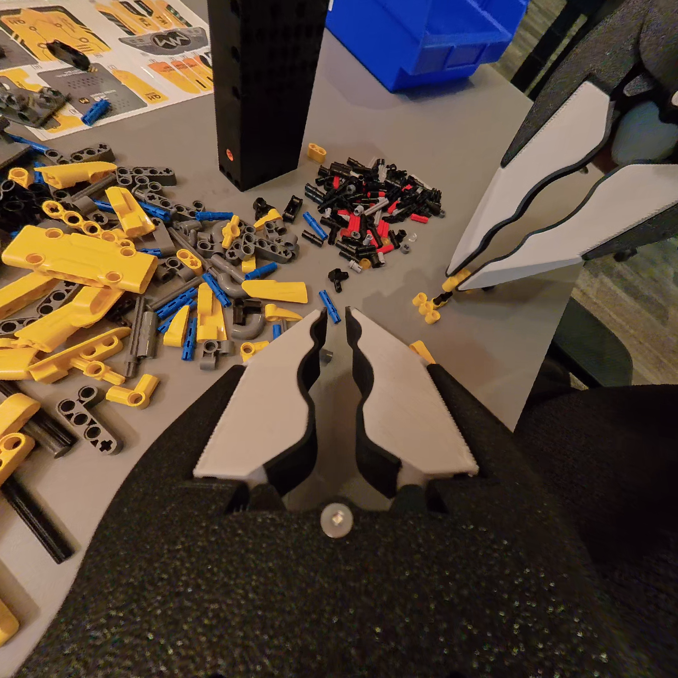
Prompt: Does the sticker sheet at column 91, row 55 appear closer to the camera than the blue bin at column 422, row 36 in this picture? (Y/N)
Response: Y.

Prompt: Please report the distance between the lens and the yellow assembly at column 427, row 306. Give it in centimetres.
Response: 20.7 centimetres from the camera.

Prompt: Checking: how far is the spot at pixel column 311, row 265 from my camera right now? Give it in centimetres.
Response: Estimated at 19.8 centimetres.

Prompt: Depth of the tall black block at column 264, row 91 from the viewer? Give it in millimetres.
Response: I'd say 157 millimetres.

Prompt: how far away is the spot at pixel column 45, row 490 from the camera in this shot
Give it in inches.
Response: It's about 4.5 inches away.

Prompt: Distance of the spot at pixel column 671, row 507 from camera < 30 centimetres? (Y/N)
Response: Y.

